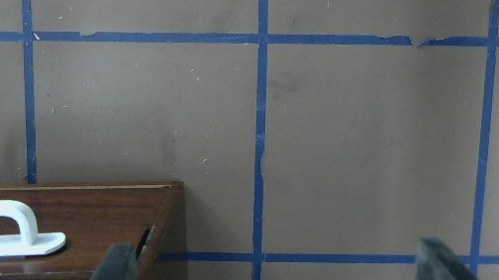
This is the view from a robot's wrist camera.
Aligning the TCP with the white handle at [13, 209] requires a shift to the left.
Projected onto the approach axis, the distance from the fingertips to the white handle at [13, 209] comes to 181 millimeters.
